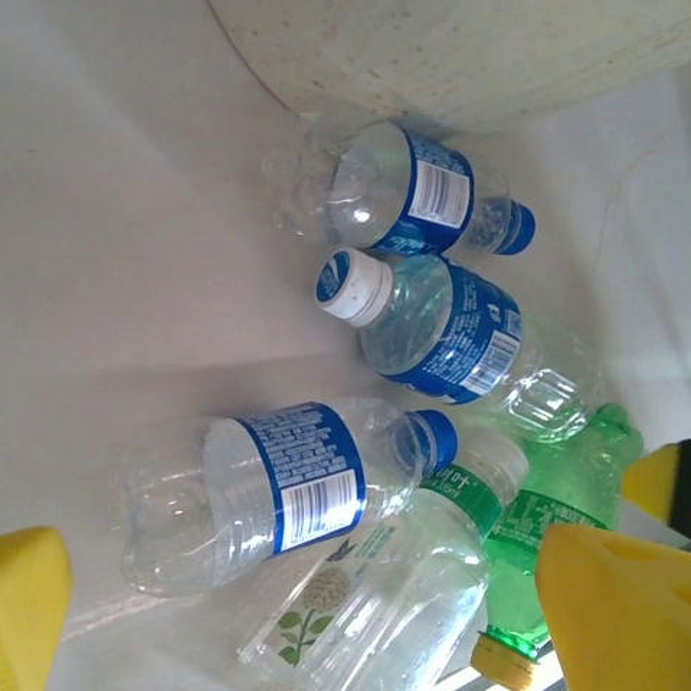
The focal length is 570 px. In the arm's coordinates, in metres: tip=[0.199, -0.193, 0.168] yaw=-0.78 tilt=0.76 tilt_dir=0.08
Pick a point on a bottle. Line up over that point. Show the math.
Bottle: pixel (444, 334)
Going straight down, the gripper lands at: (119, 478)
Offset right in the picture ≈ 0.128 m
Offset up in the picture ≈ 0.052 m
Picture right, in the arm's axes = (cos(yaw), sin(yaw)) = (cos(-0.78), sin(-0.78)) = (0.711, -0.703)
Picture up, in the arm's axes = (-sin(yaw), cos(yaw)) = (0.703, 0.711)
Move = offset right × picture right + offset up × picture up = 0.128 × (0.711, -0.703) + 0.052 × (0.703, 0.711) = (0.128, -0.053) m
New position = tip + move = (0.199, -0.193) + (0.128, -0.053) = (0.327, -0.246) m
Distance to move = √(0.128² + (-0.053)²) = 0.139 m
Lined up to begin with (within 0.02 m)? 0.139 ≥ 0.02, so no
